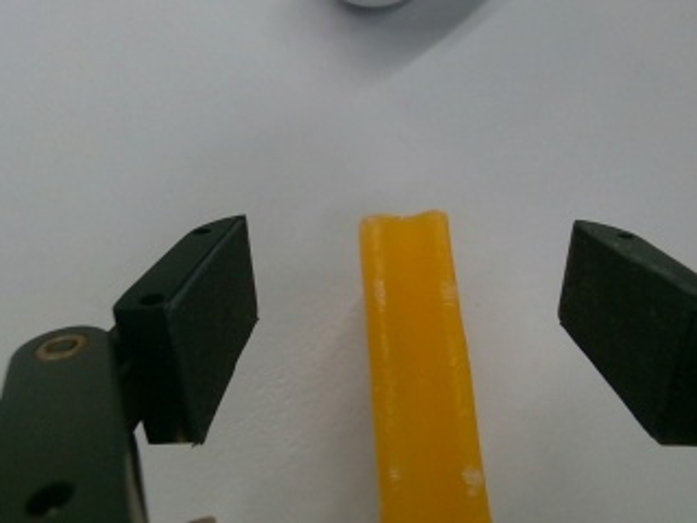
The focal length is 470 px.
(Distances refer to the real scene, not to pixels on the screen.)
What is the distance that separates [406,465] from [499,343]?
9.3cm

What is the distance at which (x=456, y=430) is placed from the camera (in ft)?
0.40

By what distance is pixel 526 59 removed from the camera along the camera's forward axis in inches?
9.88

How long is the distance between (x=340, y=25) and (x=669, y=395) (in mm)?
254

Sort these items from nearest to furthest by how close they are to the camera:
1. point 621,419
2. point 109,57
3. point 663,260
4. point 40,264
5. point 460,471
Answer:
point 663,260 → point 460,471 → point 621,419 → point 40,264 → point 109,57

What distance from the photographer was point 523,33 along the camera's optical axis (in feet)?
0.84

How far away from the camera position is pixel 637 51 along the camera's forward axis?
249mm

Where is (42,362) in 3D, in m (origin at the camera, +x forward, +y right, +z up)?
(0.070, -0.044, -0.015)

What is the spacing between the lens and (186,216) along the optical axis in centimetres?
22.7

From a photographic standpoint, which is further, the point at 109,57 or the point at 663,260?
the point at 109,57

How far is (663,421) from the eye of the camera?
0.07 m

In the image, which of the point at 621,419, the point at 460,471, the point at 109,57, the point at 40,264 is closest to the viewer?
the point at 460,471

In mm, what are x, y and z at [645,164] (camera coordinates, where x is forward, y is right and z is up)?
(226, 148, 48)

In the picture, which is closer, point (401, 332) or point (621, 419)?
point (401, 332)

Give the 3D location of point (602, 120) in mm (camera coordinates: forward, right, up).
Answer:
(235, 131, 73)

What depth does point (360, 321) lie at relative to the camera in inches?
8.03

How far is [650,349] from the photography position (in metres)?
0.08

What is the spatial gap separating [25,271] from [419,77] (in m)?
0.21

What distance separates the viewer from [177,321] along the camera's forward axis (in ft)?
0.24

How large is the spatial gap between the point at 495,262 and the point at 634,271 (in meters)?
0.13

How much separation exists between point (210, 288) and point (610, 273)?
0.247 ft

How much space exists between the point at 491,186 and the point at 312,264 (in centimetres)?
9.4

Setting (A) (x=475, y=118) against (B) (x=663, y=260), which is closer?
(B) (x=663, y=260)
